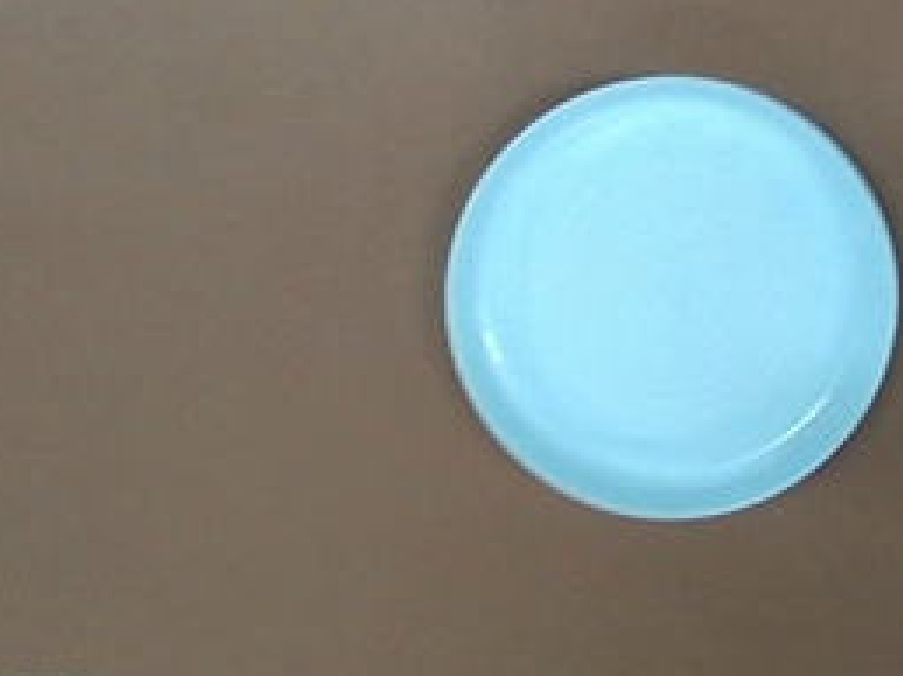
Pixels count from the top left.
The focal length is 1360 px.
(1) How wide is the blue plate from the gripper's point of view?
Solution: about 18.7 cm
